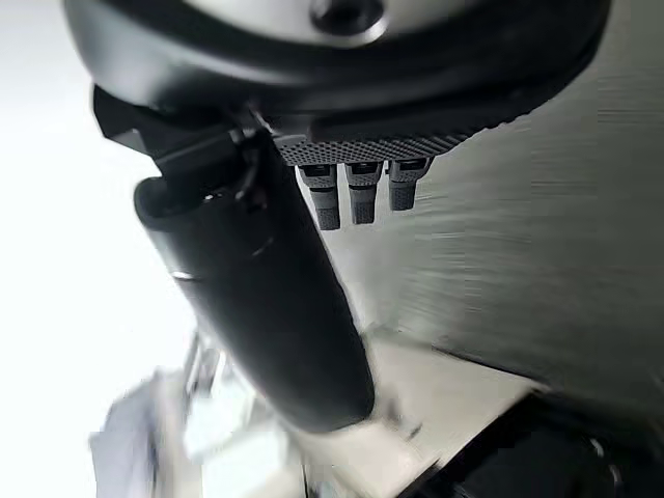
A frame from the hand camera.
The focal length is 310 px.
I'm trying to figure out if pixel (x=336, y=58) or pixel (x=268, y=330) is closer to the camera. Which?
(1) pixel (x=268, y=330)
(2) pixel (x=336, y=58)
Answer: (2) pixel (x=336, y=58)
For this image, determine the depth of pixel (x=417, y=319).
(1) 89.3 centimetres
(2) 173.1 centimetres
Answer: (1) 89.3 centimetres
What's the z-distance of pixel (x=241, y=367) from the camera?
(1) 15.0 centimetres
(2) 7.5 centimetres
Answer: (2) 7.5 centimetres
camera to pixel (x=333, y=335) distance pls
(1) 27.7 centimetres
(2) 7.6 centimetres
(3) 14.5 centimetres
Answer: (2) 7.6 centimetres
If I'm looking through this camera, how far away is pixel (x=392, y=144)?
(1) 7.4 centimetres
(2) 13.6 centimetres
(3) 24.9 centimetres
Answer: (1) 7.4 centimetres
